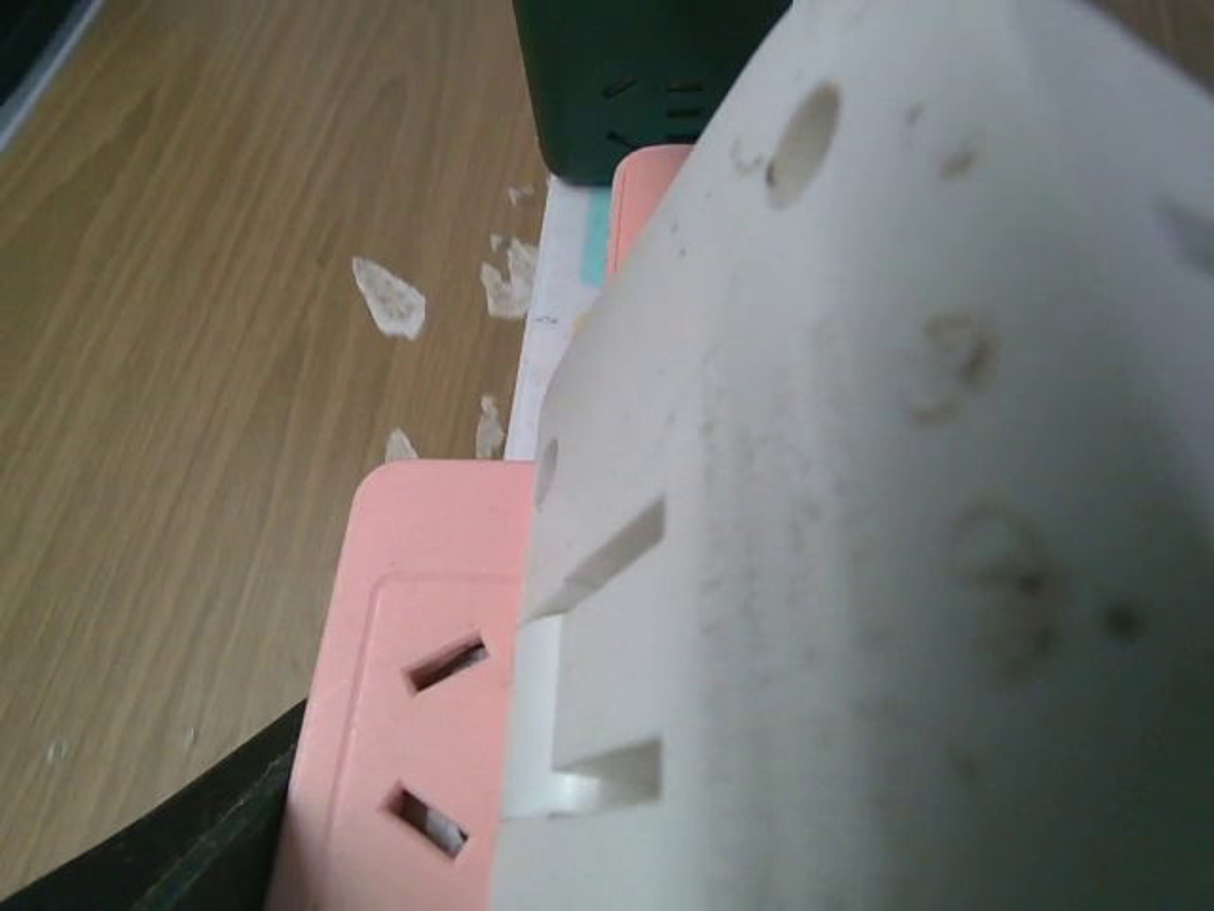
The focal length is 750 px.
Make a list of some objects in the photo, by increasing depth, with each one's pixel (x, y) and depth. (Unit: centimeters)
1. pink power strip: [393, 801]; 6.5 cm
2. torn paper scrap: [399, 446]; 18.8 cm
3. torn paper scrap: [490, 435]; 18.8 cm
4. torn paper scrap: [507, 298]; 20.9 cm
5. torn paper scrap: [397, 308]; 21.0 cm

